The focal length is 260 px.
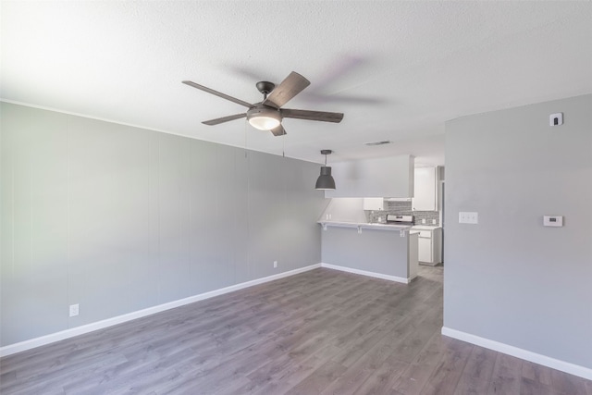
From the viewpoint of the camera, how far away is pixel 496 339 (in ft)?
8.86

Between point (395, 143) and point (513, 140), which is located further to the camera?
point (395, 143)

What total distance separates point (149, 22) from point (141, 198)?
2489 millimetres

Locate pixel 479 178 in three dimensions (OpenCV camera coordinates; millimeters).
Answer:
(1969, -208, 2828)

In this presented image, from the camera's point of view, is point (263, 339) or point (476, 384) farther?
point (263, 339)

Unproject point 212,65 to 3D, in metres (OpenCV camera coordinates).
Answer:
(-0.61, -0.96, 1.91)

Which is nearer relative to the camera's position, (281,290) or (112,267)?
(112,267)

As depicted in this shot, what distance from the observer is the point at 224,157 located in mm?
4312

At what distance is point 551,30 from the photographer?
1.48 m

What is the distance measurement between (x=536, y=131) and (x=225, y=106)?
3.04 meters

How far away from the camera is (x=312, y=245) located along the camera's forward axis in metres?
5.99

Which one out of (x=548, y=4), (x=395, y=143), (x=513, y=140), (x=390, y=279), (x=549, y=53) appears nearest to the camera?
(x=548, y=4)

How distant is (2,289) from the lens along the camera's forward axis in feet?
8.21

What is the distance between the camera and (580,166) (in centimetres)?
231

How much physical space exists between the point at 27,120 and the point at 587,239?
5364 millimetres

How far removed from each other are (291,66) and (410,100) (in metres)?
1.29

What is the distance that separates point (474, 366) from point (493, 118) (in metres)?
2.43

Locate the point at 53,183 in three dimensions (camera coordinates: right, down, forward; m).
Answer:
(-2.58, -0.15, 2.80)

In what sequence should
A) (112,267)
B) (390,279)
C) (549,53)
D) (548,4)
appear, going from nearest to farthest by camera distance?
(548,4), (549,53), (112,267), (390,279)

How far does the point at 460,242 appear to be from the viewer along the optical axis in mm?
2936

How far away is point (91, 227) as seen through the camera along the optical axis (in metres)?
3.03

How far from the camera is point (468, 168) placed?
2.90 meters

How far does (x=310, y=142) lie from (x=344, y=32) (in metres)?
2.74
